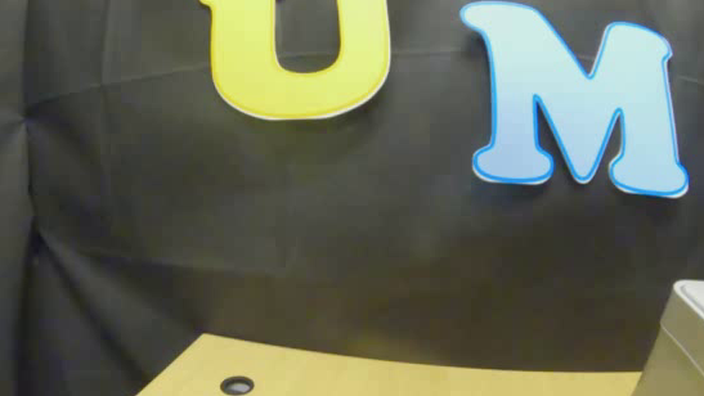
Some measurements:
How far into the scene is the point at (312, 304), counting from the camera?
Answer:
Somewhere near 75 cm.
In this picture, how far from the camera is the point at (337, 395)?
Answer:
The camera is 63 cm from the point at (337, 395).
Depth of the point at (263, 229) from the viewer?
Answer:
Estimated at 73 cm.
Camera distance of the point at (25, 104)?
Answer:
Roughly 75 cm.
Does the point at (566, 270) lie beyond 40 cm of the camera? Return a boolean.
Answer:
true
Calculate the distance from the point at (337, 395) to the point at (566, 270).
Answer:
Close to 48 cm.
